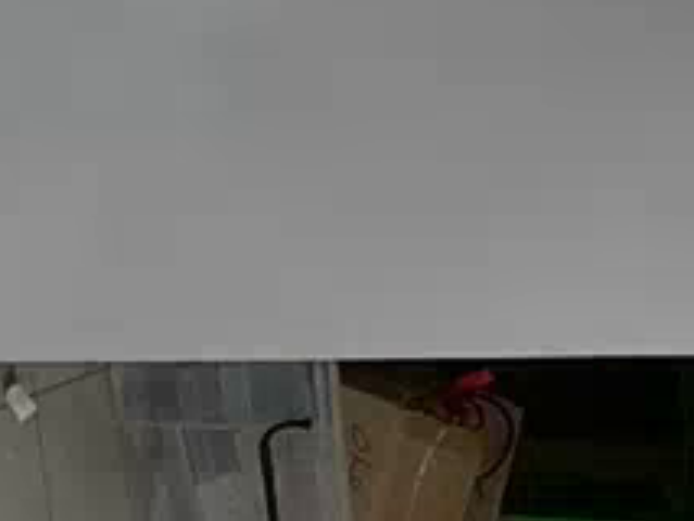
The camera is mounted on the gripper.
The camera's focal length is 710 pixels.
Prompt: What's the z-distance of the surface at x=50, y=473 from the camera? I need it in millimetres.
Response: 766 millimetres.

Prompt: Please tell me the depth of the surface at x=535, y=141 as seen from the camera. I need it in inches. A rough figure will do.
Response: 17 inches.

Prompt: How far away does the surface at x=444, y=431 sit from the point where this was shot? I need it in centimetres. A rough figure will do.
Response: 80 centimetres.

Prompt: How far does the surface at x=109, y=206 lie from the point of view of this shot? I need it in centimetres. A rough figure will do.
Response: 53 centimetres.

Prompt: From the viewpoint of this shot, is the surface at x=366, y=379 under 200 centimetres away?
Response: Yes.

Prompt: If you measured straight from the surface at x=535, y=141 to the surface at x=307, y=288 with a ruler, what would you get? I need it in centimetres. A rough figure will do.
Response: 17 centimetres.

